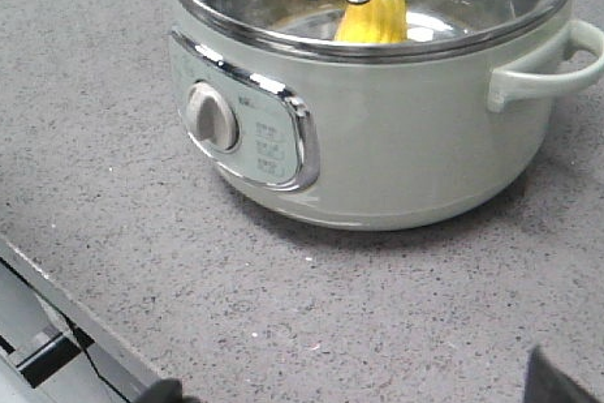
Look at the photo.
Q: Would turning the camera right swing it toward or away from the knob?
A: Away from.
Q: If the wrist turned the camera toward the knob, would it be turning right or left?
A: Left.
